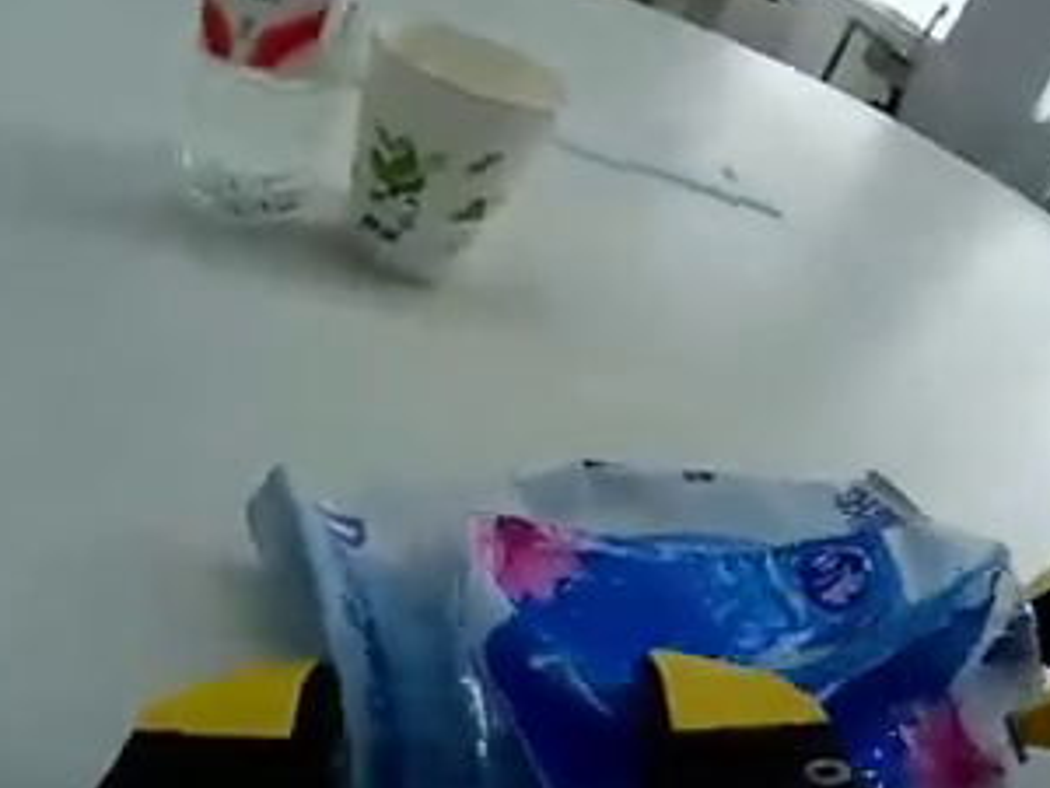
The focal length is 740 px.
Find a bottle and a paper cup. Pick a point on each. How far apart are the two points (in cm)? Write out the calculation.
Bottle: at (274, 29), depth ~ 21.7 cm
Paper cup: at (453, 110), depth ~ 22.8 cm
Gap in the image plane ~ 6.4 cm
Depth gap = 22.8 - 21.7 = 1.1 cm
Distance = sqrt(gap in the image plane**2 + depth gap**2) = sqrt(6.4**2 + 1.1**2) = 6.5 cm
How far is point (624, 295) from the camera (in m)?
0.320
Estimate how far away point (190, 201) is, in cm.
27.0
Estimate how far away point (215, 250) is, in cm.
25.3
